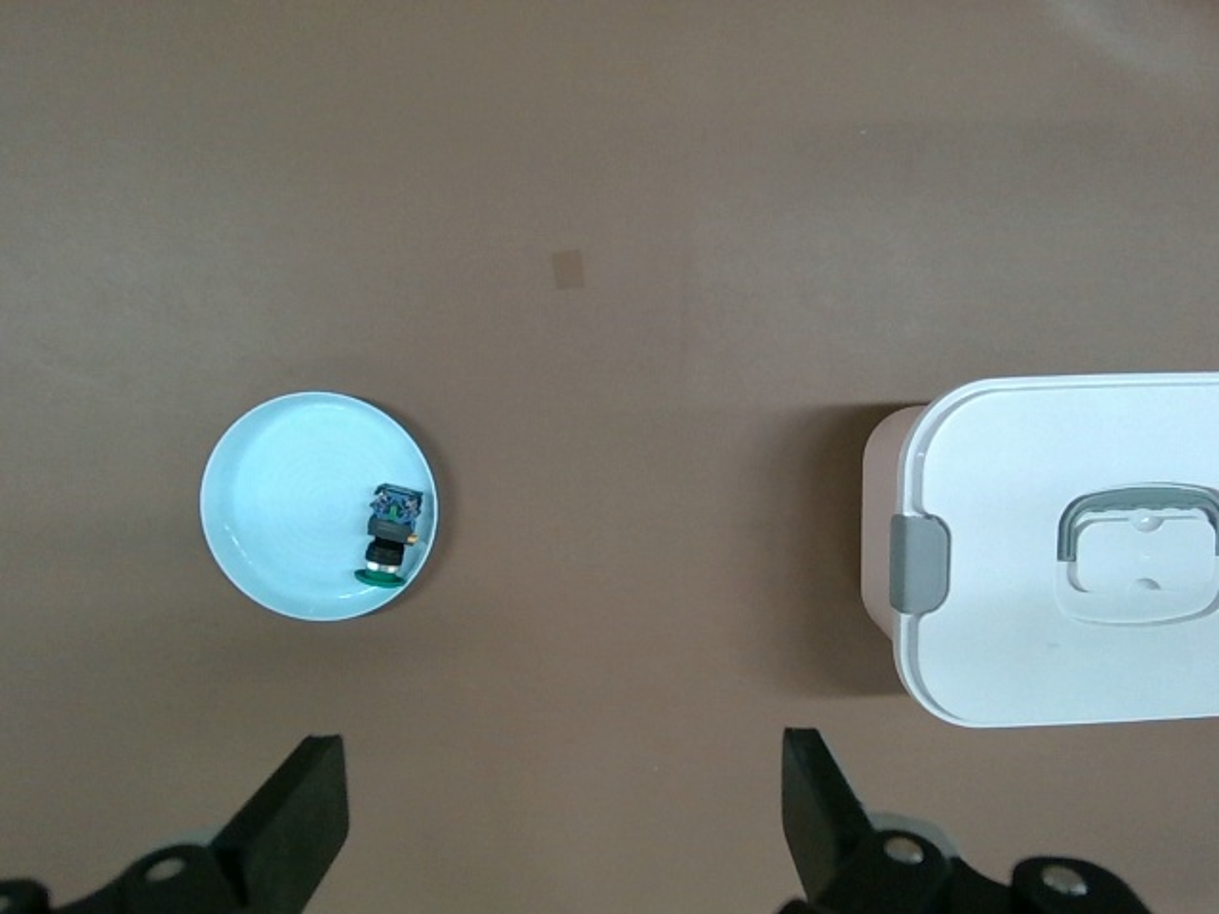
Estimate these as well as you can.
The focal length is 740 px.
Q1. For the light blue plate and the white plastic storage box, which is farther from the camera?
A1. The light blue plate.

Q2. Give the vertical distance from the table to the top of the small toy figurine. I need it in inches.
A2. 1.3 in.

